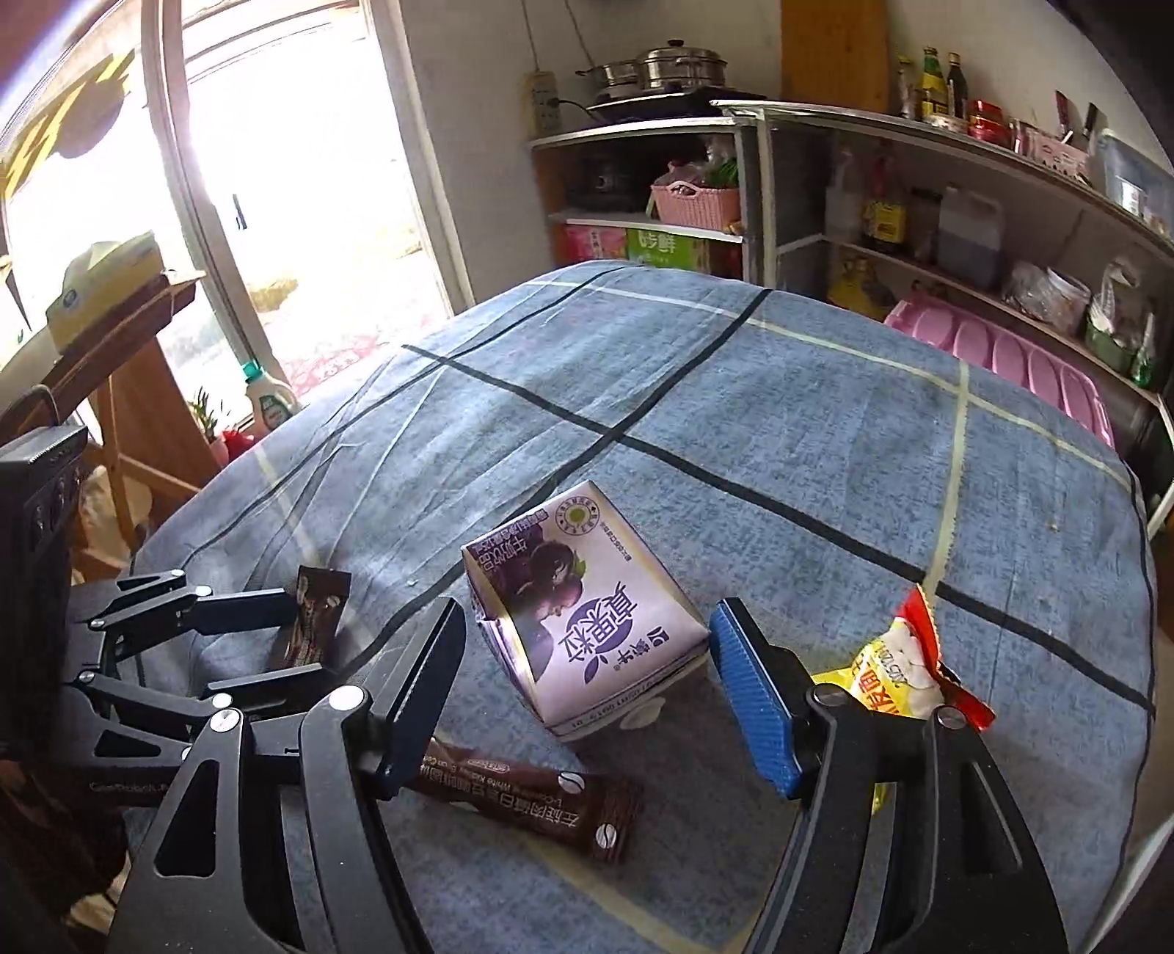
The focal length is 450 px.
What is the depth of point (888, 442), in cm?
19.3
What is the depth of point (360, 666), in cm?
15.6
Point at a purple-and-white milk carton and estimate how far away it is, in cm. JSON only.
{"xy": [580, 614], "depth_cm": 12.1}
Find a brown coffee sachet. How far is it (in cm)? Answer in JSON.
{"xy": [588, 813], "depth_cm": 10.6}
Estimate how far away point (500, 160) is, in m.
1.02
